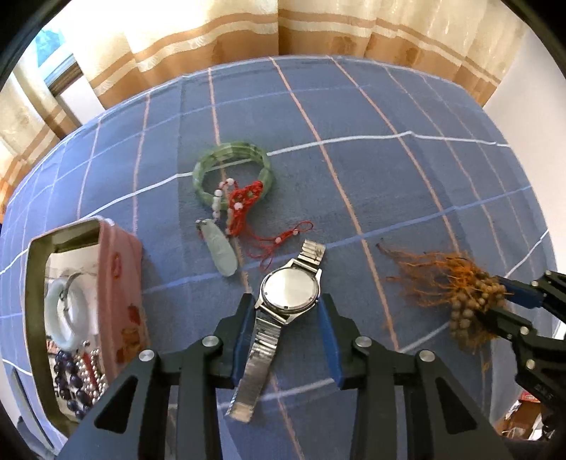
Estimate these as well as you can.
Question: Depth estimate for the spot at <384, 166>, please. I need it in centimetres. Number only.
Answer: 17.5

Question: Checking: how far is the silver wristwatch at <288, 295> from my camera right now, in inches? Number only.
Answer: 4.9

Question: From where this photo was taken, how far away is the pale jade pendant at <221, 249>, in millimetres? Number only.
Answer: 143

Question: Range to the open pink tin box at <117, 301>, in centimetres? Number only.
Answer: 10.9

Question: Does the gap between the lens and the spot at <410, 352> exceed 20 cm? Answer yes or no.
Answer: No.

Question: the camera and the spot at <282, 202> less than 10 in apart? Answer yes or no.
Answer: Yes.

